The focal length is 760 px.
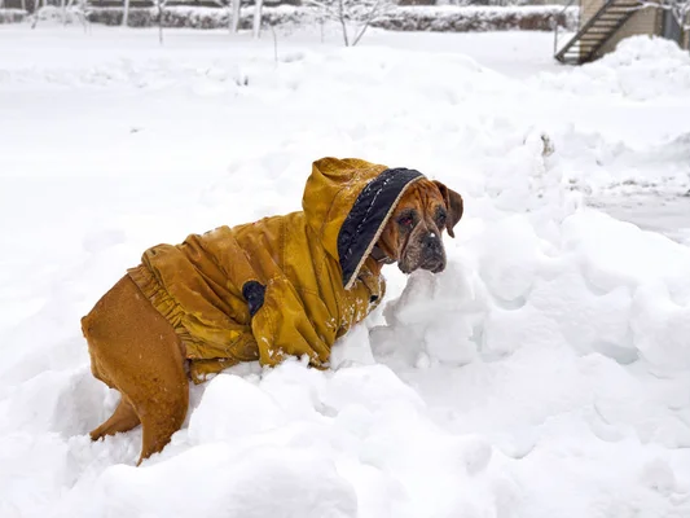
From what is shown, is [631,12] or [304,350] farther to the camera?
[631,12]

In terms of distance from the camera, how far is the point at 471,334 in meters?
3.25

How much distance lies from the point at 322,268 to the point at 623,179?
6352 mm

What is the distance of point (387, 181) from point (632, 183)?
6116 mm

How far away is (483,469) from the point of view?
2322 millimetres

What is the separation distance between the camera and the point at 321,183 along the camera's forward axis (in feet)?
10.0

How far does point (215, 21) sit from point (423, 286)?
30004mm

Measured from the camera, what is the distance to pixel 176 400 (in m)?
2.82

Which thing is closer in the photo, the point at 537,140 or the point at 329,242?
the point at 329,242

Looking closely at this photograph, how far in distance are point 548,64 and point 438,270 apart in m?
20.5

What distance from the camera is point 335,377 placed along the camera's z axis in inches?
107

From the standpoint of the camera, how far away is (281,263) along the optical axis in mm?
2988

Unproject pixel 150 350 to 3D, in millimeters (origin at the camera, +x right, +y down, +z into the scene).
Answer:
(-721, 339, 2796)

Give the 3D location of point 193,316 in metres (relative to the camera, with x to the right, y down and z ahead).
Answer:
(-0.58, 0.22, 2.86)

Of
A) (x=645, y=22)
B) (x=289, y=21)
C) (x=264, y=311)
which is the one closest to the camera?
(x=264, y=311)

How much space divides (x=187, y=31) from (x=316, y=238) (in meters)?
28.6

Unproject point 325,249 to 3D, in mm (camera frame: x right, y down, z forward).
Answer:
(-77, -38, 2982)

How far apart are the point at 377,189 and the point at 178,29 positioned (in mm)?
30569

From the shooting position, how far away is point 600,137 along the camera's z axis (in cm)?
947

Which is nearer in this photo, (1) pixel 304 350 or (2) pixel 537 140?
(1) pixel 304 350

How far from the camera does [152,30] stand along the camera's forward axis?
97.8 feet

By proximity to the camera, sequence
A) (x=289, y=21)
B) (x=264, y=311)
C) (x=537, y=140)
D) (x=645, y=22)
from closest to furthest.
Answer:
1. (x=264, y=311)
2. (x=537, y=140)
3. (x=645, y=22)
4. (x=289, y=21)

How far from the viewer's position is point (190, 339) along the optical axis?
289 centimetres
